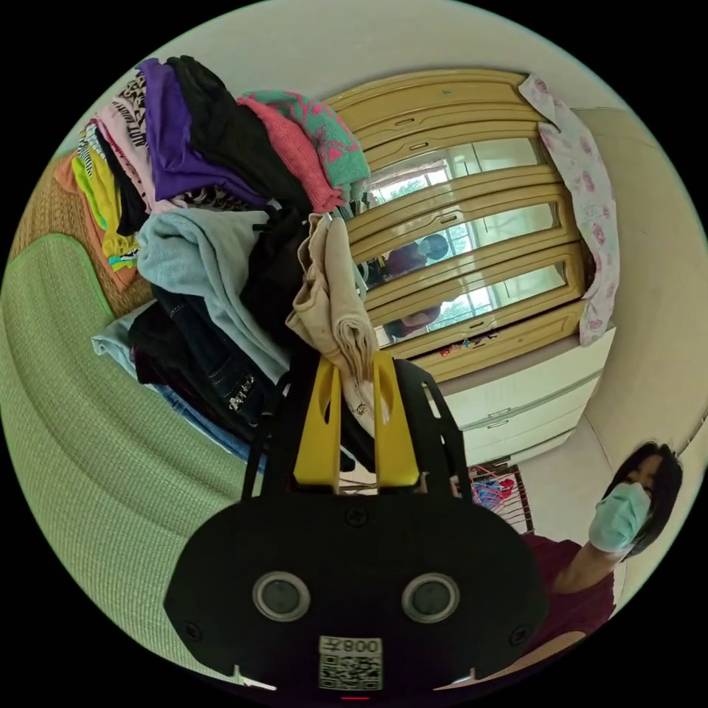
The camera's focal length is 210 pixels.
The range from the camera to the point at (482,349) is 124 cm.
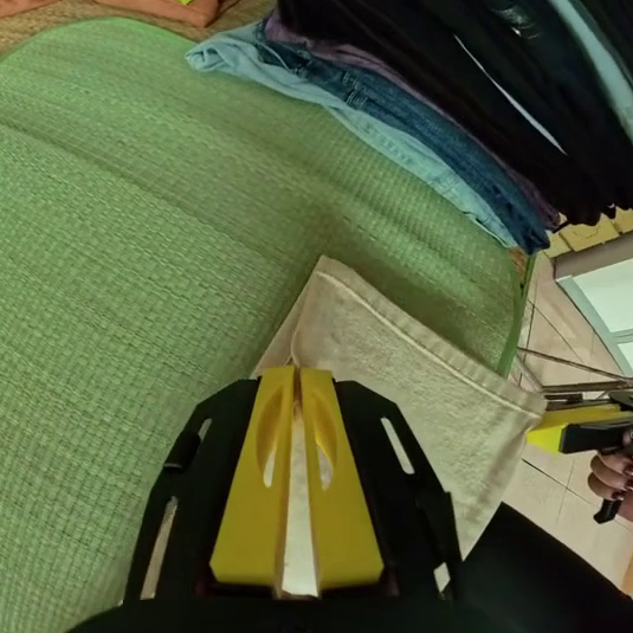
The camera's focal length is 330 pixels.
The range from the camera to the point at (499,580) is 34 cm.
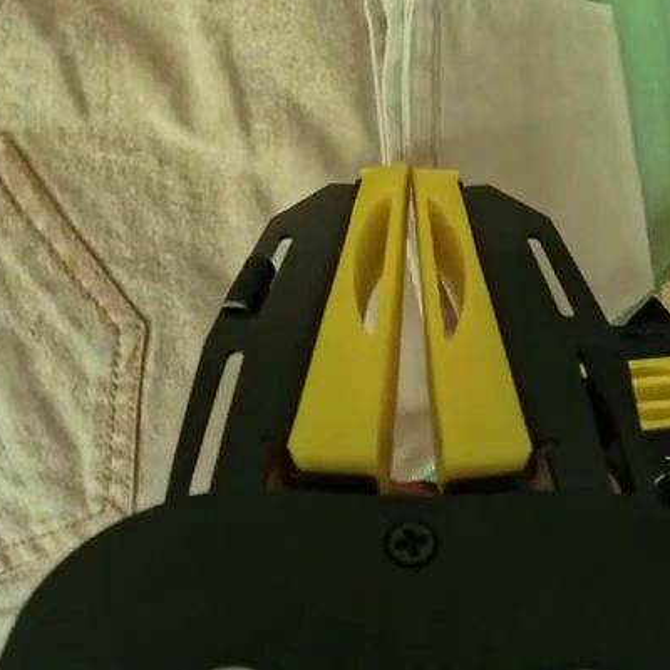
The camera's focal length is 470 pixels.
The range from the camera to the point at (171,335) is 26 cm.
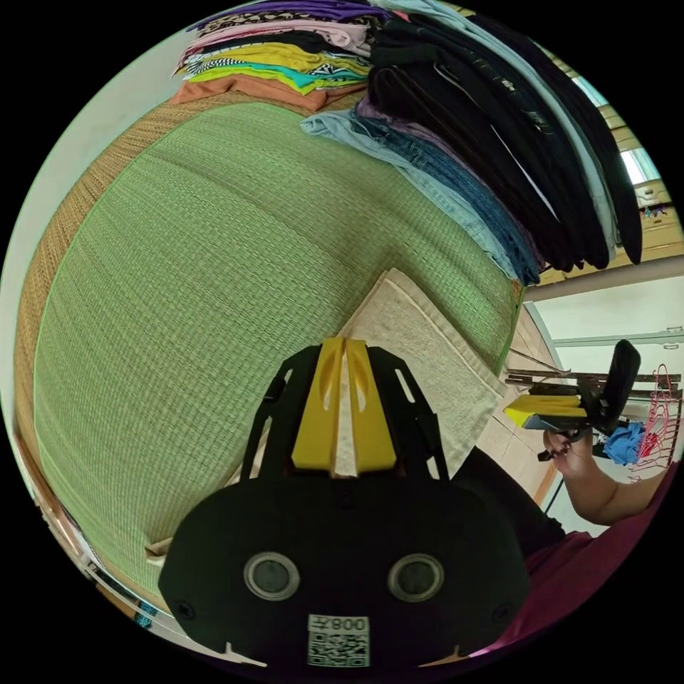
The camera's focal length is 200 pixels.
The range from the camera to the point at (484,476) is 36 cm.
